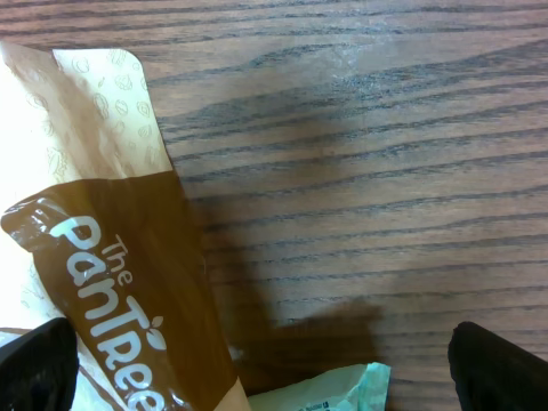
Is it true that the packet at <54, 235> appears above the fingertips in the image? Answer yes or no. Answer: Yes
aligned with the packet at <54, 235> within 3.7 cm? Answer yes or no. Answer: No
